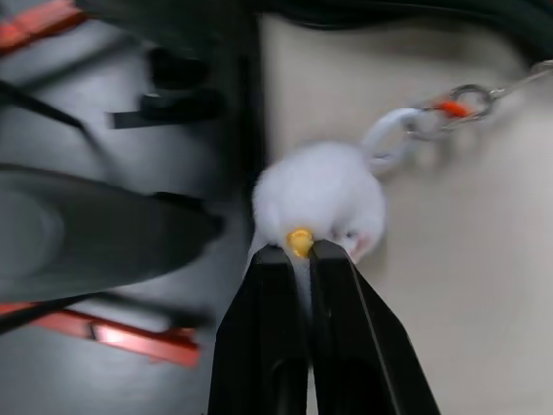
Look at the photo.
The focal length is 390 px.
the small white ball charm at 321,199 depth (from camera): 9.4 cm
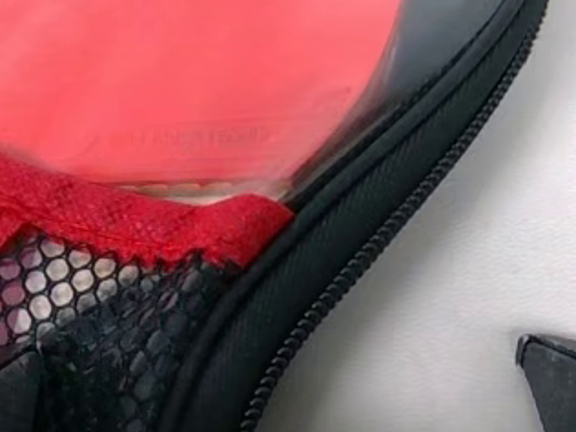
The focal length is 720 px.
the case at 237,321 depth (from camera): 9.1 cm
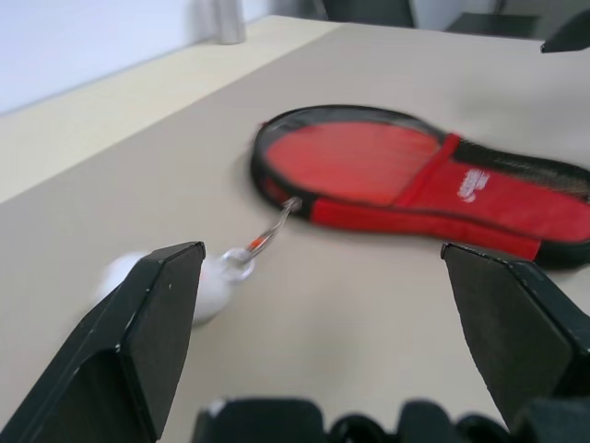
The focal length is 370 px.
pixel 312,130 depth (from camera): 36.3 cm
